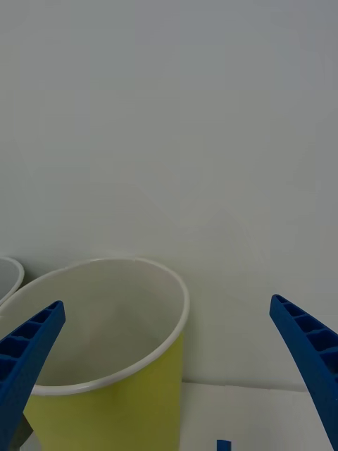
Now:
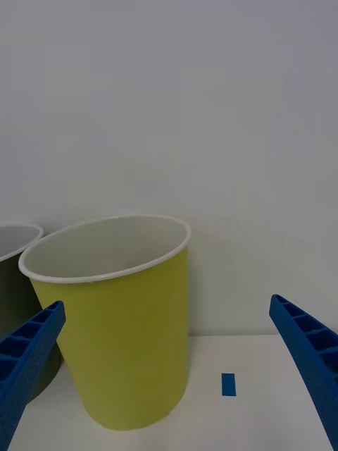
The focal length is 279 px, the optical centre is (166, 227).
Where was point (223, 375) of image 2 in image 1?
[218, 441]
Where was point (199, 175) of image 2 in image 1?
[201, 218]
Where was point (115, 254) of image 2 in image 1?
[102, 298]
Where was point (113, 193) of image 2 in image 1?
[102, 232]
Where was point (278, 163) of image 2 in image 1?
[295, 211]
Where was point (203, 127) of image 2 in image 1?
[209, 165]
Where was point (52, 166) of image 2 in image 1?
[32, 198]
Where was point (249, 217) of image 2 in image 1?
[256, 267]
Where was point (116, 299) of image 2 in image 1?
[90, 405]
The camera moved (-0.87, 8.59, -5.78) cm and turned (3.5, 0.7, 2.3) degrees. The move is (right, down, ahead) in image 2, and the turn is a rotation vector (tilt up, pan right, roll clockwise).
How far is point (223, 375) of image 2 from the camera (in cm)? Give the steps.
Same point in image 1: (218, 441)
Lens distortion: too large to triangulate
Estimated depth ~ 40.4 cm
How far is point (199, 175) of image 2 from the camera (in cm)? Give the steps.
Same point in image 1: (201, 218)
Lens distortion: small
Corrected for the turn = (201, 218) rotated by (-3.5, -0.7, -2.3) degrees = (197, 234)
Shift in y = 234 - 175 = 59 px
Pixels from centre = 234 - 227 = 7 px
Depth = (focal length * move down - pixels from centre * move ahead) / shift = (279 * 8.59 - 7 * (-5.78)) / 59 = (2396.61 - (-40.46)) / 59 = 2437.07 / 59 = 41.3 cm
